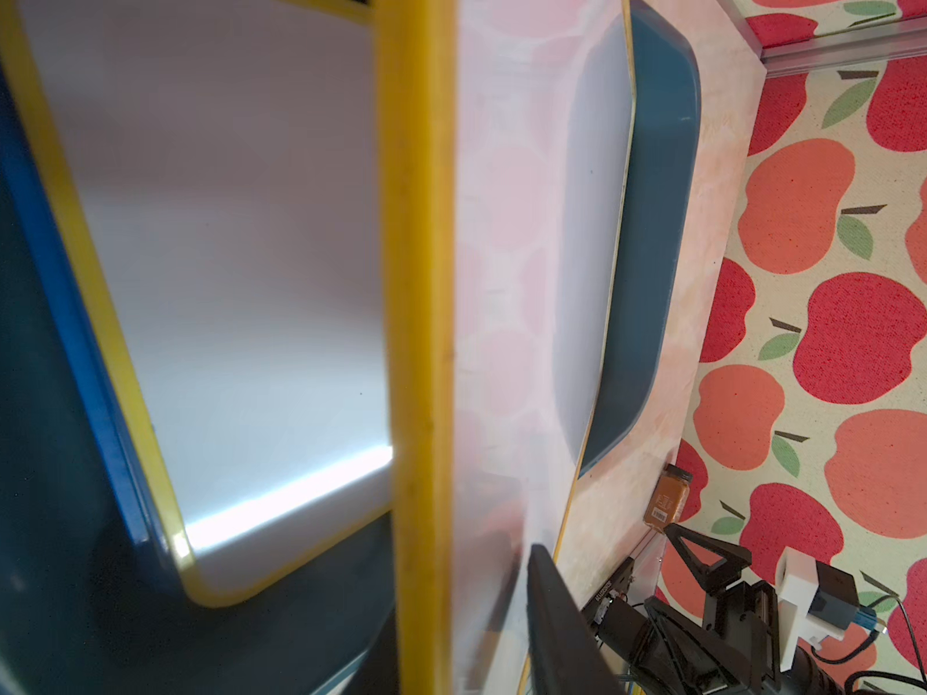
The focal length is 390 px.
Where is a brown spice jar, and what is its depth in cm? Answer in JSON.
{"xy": [668, 498], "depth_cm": 65.7}
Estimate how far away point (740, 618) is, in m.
0.363
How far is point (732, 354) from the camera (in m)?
0.695
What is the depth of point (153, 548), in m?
0.136
